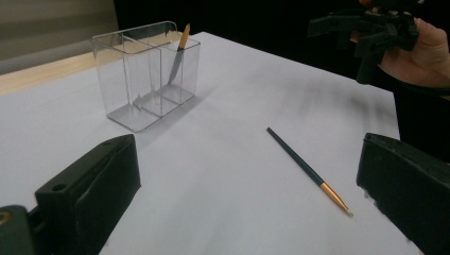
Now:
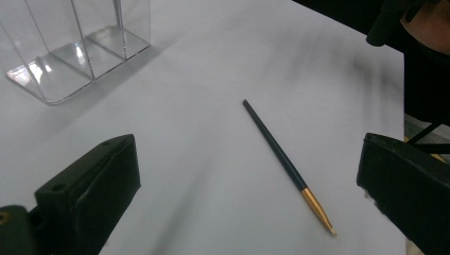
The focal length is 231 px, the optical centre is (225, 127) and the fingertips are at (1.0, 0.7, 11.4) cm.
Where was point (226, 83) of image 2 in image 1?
[252, 117]
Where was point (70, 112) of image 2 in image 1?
[148, 137]
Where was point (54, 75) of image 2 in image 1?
[138, 114]
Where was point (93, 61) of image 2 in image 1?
[159, 106]
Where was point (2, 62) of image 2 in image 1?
[105, 107]
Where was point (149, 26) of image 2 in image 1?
[195, 83]
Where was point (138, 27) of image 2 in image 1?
[187, 83]
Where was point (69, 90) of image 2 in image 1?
[146, 124]
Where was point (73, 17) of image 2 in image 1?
[149, 79]
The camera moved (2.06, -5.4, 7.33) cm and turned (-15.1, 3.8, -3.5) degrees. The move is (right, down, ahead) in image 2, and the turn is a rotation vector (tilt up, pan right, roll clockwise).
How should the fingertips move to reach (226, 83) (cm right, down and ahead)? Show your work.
Same point in image 1: (252, 117)
Lens distortion: small
With the camera's turn undone = (252, 117) rotated by (15.1, -3.8, 3.5) degrees = (240, 55)
Disparity in y = 55 - 83 = -28 px
Pixels from centre = 55 - 127 = -72 px
Depth = (focal length * move down - pixels from centre * move ahead) / disparity = (231 * (-5.4) - (-72) * 7.33) / (-28) = (-1247.4 - (-527.76)) / (-28) = -719.64 / (-28) = 25.7 cm
Right of the camera = (x - centre x) * depth / focal length = (226 - 225) * 25.7 / 231 = 0.1 cm
Down from the camera = (y - centre y) * depth / focal length = (83 - 127) * 25.7 / 231 = -4.9 cm
From the fingertips = (right, down, depth) - fingertips = (0.1, -4.9, 25.7) - (1.0, 0.7, 11.4) = (-0.9, -5.6, 14.3) cm
Between the fingers? no
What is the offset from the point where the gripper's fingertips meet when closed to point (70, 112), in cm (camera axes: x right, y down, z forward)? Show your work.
Same point in image 1: (148, 137)
Lens distortion: small
With the camera's turn undone = (148, 137) rotated by (15.1, -3.8, 3.5) degrees = (130, 69)
Disparity in x = 130 - 70 = 60 px
Pixels from centre = 130 - 225 = -95 px
Depth = (focal length * move right - pixels from centre * move ahead) / disparity = (231 * 2.06 - (-95) * 7.33) / 60 = (475.86 - (-696.35)) / 60 = 1172.21 / 60 = 19.5 cm
Right of the camera = (x - centre x) * depth / focal length = (70 - 225) * 19.5 / 231 = -13.1 cm
Down from the camera = (y - centre y) * depth / focal length = (112 - 127) * 19.5 / 231 = -1.3 cm
From the fingertips = (right, down, depth) - fingertips = (-13.1, -1.3, 19.5) - (1.0, 0.7, 11.4) = (-14.1, -2.0, 8.1) cm
Between the fingers? no
